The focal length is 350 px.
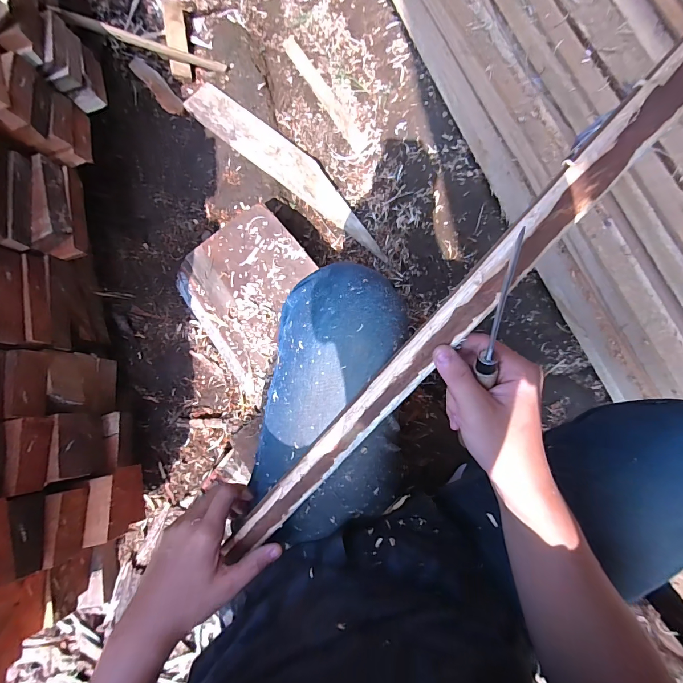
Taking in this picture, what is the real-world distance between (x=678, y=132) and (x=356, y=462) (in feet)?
2.316

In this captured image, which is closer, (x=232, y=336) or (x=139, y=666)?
(x=139, y=666)

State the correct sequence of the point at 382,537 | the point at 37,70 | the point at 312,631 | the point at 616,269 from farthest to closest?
the point at 37,70, the point at 616,269, the point at 382,537, the point at 312,631

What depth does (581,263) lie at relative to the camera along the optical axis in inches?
26.00

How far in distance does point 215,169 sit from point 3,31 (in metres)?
0.466

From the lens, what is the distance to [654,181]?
543 mm

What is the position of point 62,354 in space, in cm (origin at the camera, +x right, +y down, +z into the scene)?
(-56.8, 2.6, 71.8)

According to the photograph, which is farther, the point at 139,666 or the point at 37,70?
the point at 37,70

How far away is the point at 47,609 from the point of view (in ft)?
2.261

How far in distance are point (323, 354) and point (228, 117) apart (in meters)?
1.034

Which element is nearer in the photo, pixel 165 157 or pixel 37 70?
pixel 37 70

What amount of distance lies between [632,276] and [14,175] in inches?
45.38

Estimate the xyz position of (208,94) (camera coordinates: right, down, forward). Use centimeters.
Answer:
(-39.2, -72.8, 104.0)

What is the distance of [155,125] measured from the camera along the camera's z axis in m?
1.067

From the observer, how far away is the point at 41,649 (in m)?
0.812

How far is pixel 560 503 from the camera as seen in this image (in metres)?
0.257

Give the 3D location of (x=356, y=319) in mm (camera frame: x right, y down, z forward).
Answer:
(13, -18, 292)

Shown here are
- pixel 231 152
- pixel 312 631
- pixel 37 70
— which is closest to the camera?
pixel 312 631

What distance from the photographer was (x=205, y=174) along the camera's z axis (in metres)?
1.041

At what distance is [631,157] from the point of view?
22.0 centimetres

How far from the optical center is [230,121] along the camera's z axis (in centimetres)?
102.7

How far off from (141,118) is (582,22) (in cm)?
113.8

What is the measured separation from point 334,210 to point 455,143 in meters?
0.362
